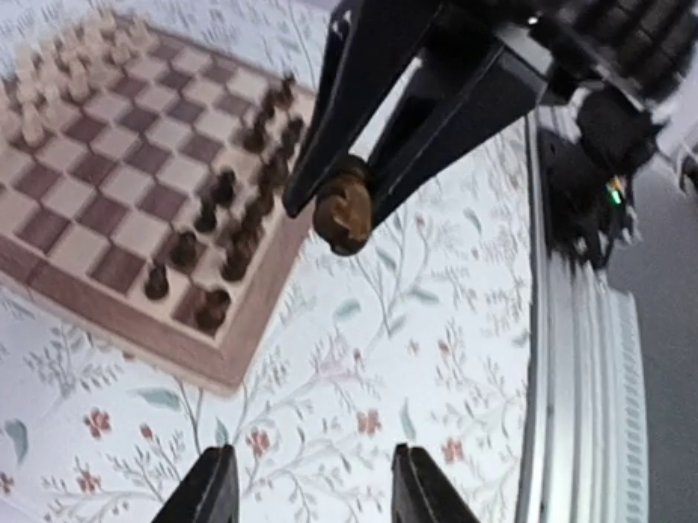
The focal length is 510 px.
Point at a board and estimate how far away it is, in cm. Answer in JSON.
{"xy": [88, 204], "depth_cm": 32.4}
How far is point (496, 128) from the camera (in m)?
0.14
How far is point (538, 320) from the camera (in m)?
0.40
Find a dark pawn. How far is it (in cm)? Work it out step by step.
Pixel: (213, 312)
Endpoints: (204, 327), (224, 290)
Size in the image = sqrt((224 - 204)^2 + (327 - 290)^2) = 42 px
Actual size ≈ 2.6 cm
Depth = focal length * actual size / size in the image = 510 * 2.6 / 42 = 31.6 cm
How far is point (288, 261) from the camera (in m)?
0.34
